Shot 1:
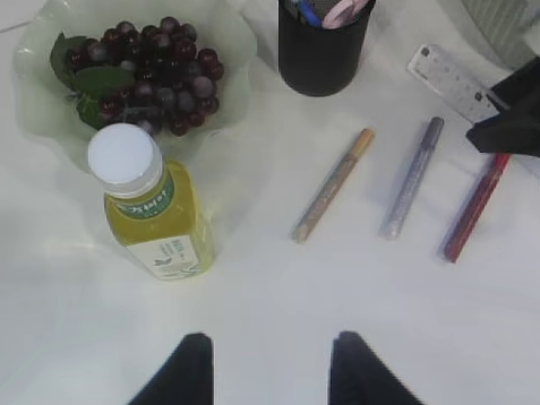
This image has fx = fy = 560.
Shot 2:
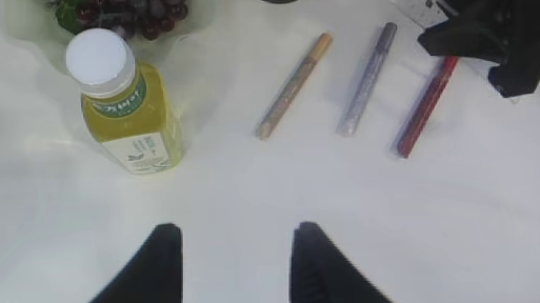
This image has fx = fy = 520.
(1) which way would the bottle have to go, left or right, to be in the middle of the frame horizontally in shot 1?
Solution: right
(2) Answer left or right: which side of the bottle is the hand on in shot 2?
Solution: right
